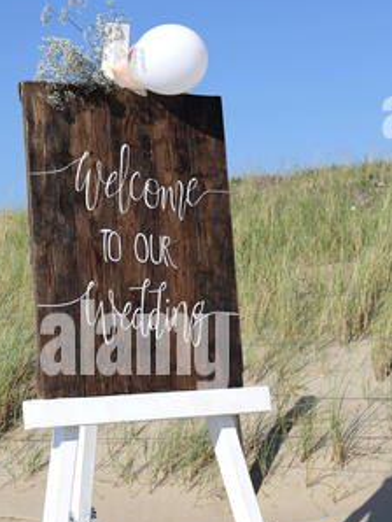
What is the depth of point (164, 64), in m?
2.988
